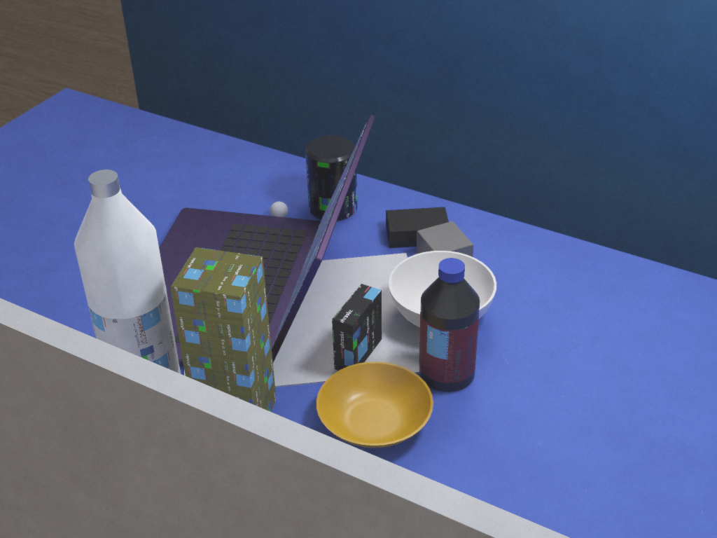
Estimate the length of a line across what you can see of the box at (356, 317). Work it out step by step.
Real size: about 9.0 cm
Opposite edges: (356, 289), (356, 363)
Size in pixels = 363 - 289 = 74 px
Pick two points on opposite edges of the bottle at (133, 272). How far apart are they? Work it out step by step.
Real size: about 8.6 cm
Opposite edges: (82, 282), (162, 268)
Size in pixels = sqrt((162 - 82)^2 + (282 - 268)^2) = 81 px
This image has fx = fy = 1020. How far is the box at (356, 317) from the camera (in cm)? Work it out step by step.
Depth = focal length * real size / size in pixels = 1020 * 9.0 / 74 = 124.1 cm
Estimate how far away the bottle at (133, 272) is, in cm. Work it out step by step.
Depth = focal length * real size / size in pixels = 1020 * 8.6 / 81 = 108.3 cm
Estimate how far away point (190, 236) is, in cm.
148.1
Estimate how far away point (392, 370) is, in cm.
123.4
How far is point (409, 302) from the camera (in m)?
1.355
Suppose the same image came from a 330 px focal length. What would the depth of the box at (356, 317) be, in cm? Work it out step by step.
Depth = focal length * real size / size in pixels = 330 * 9.0 / 74 = 40.1 cm
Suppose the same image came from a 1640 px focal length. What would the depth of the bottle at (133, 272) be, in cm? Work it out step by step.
Depth = focal length * real size / size in pixels = 1640 * 8.6 / 81 = 174.1 cm
